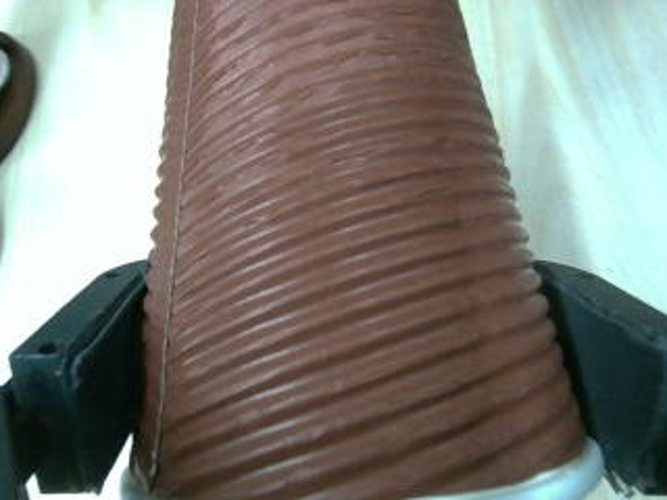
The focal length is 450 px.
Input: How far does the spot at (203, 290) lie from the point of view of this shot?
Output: 63 millimeters
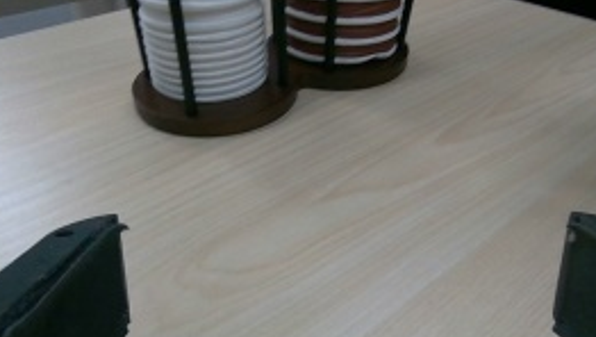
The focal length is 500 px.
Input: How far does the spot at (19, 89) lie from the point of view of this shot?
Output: 346 millimeters
